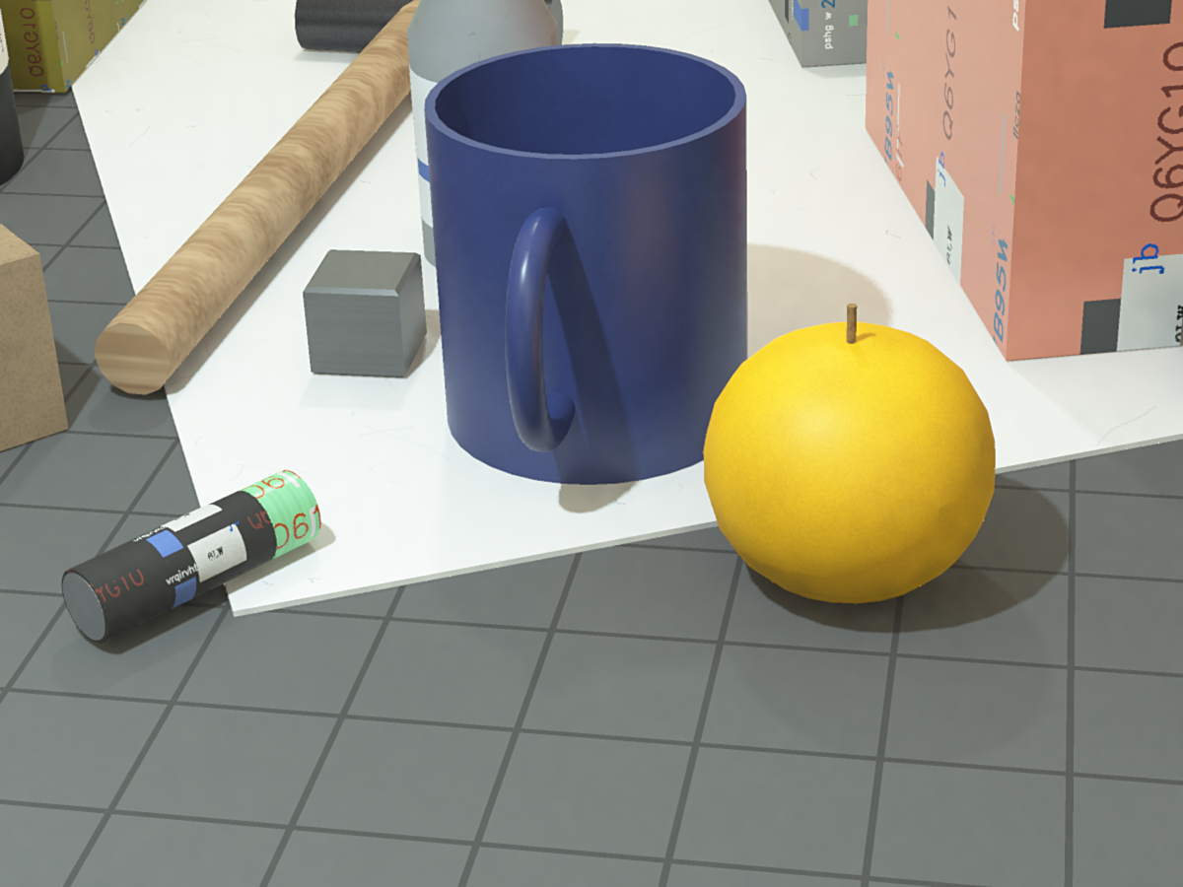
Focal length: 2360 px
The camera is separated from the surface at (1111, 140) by 0.70 metres.
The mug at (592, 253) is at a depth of 0.64 metres.
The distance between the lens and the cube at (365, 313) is 0.73 metres.
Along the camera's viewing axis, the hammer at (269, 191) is 0.81 metres out.
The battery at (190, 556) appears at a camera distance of 0.62 metres.
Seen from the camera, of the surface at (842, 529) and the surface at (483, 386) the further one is the surface at (483, 386).
